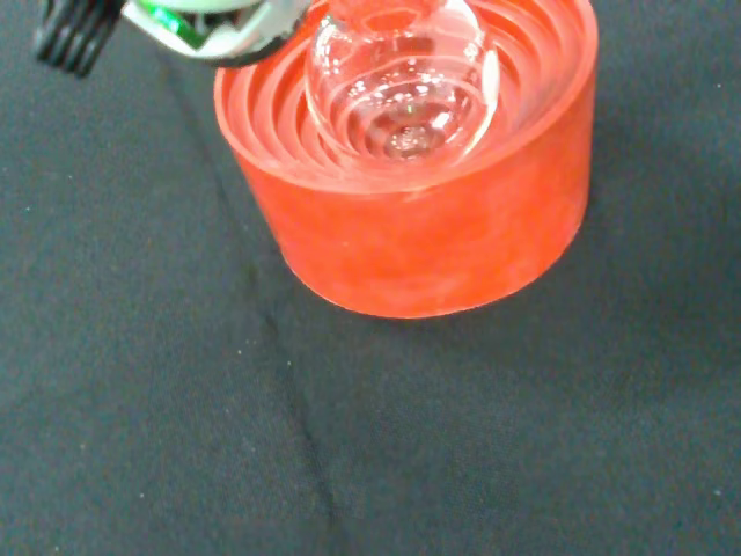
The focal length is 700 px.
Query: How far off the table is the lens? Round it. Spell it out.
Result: fifteen centimetres
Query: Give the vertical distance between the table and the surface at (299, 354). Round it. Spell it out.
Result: zero centimetres
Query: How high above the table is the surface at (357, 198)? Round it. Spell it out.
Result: five centimetres
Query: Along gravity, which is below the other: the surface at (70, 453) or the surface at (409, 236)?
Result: the surface at (70, 453)
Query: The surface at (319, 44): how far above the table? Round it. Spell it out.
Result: six centimetres
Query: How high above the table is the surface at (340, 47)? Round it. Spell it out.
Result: six centimetres
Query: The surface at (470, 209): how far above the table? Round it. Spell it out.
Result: four centimetres
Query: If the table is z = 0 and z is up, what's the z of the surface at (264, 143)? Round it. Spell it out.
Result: four centimetres
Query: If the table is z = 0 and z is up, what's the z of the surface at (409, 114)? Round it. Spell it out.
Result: four centimetres
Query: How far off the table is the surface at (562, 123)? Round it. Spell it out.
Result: five centimetres
